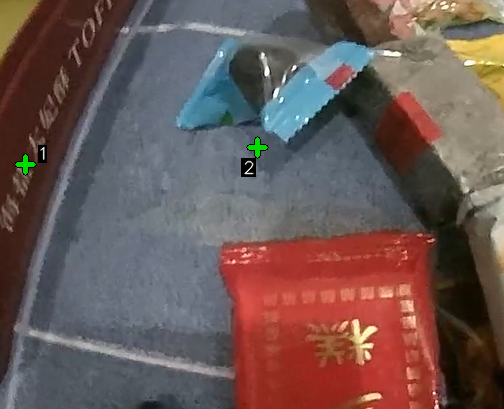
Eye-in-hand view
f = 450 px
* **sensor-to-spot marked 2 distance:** 14.8 cm.
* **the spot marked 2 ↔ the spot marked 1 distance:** 7.5 cm.
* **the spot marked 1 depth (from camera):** 12.4 cm.
